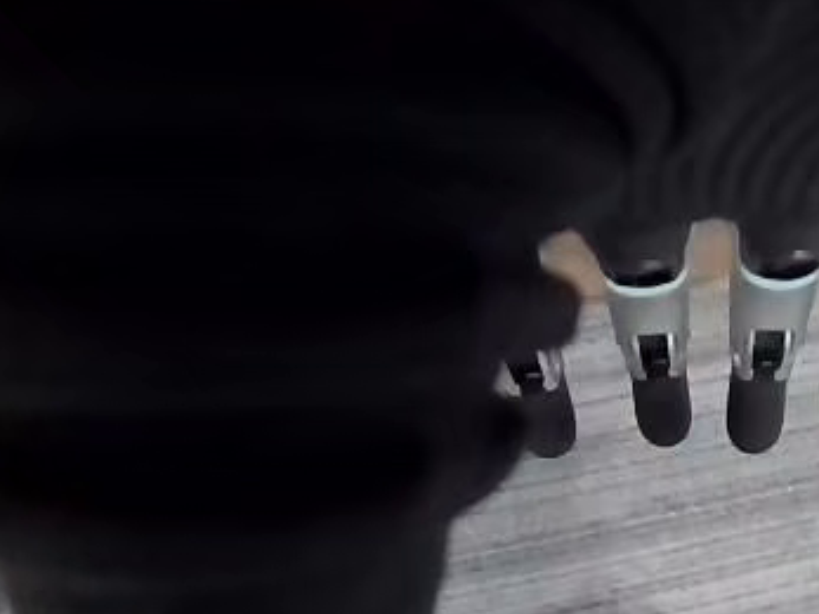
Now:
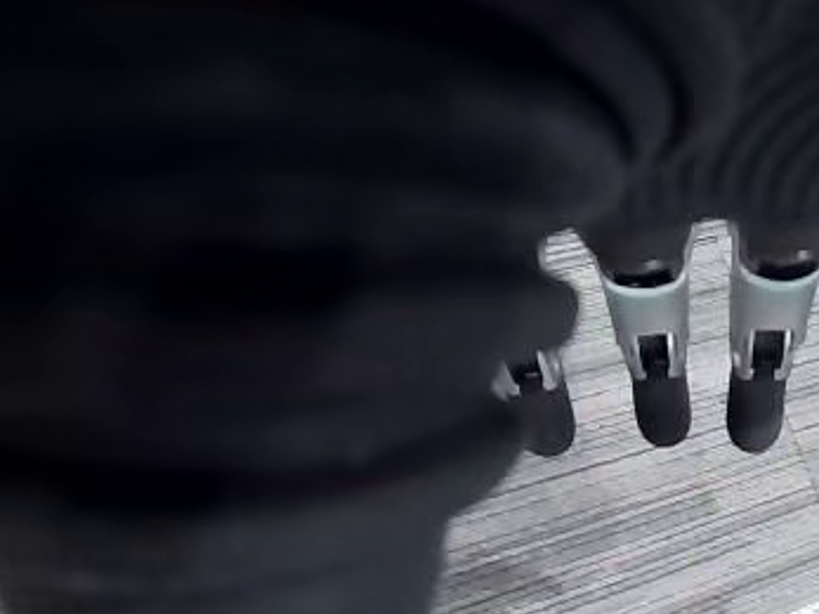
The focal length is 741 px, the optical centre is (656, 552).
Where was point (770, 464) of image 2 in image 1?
out of view
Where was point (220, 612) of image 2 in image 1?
on the gripper
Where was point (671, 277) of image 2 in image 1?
on the gripper
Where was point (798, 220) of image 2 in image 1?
on the gripper
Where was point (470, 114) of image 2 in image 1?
on the gripper
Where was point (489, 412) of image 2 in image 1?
on the gripper
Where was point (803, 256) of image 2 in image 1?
on the gripper
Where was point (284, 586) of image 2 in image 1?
on the gripper
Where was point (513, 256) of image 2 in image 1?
on the gripper
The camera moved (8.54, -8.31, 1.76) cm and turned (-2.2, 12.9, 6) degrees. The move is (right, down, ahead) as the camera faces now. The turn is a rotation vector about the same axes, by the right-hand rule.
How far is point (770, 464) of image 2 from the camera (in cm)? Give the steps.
In image 1: out of view, so can't triangulate
Depth ≈ 67.5 cm
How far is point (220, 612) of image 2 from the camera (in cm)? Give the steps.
In image 1: it moves with the camera, so can't triangulate
Depth ≈ 5.7 cm
